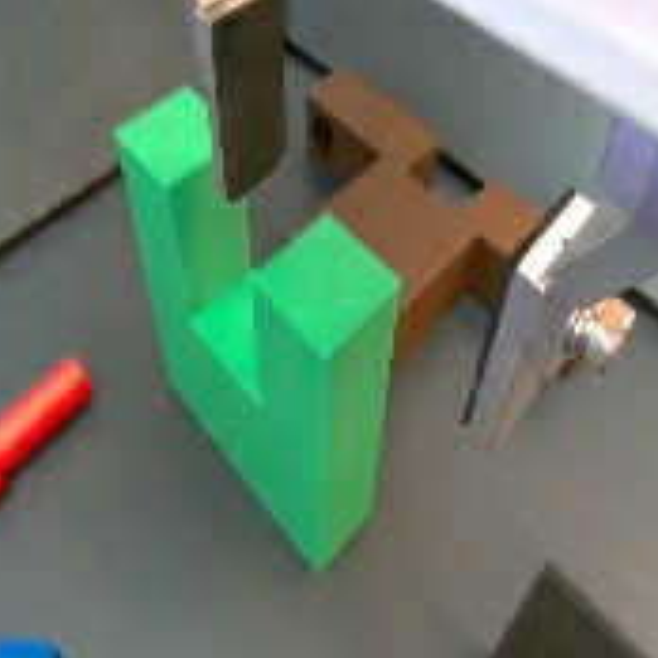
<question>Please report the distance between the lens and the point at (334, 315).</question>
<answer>It's 159 mm away.</answer>
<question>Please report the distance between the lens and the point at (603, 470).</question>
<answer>It's 254 mm away.</answer>
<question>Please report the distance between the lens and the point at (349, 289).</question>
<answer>It's 164 mm away.</answer>
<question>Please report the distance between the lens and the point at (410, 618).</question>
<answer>It's 218 mm away.</answer>
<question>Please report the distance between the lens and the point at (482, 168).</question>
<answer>It's 339 mm away.</answer>
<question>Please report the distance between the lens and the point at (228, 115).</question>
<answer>It's 165 mm away.</answer>
